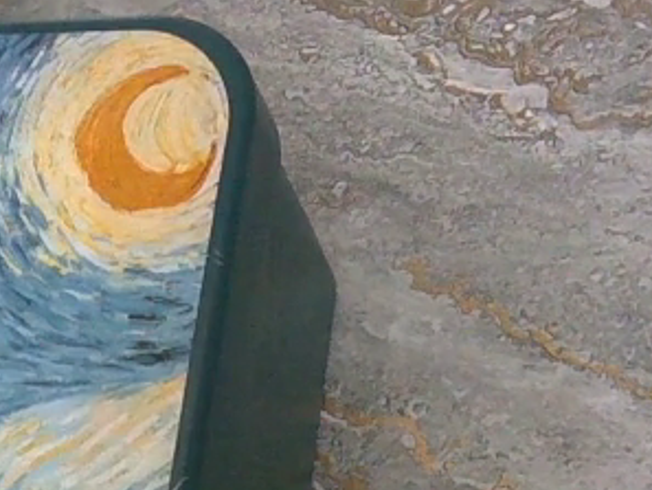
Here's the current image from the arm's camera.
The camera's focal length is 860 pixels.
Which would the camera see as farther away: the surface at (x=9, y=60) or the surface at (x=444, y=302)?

The surface at (x=444, y=302).

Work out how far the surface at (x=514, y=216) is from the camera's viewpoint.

~0.177 m.

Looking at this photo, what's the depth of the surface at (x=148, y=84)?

~0.113 m.

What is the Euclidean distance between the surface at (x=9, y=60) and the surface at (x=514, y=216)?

~0.102 m.

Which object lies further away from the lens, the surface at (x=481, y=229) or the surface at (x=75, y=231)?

The surface at (x=481, y=229).

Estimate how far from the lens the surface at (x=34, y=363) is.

~0.102 m.

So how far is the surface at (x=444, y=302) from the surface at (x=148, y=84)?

~0.082 m.

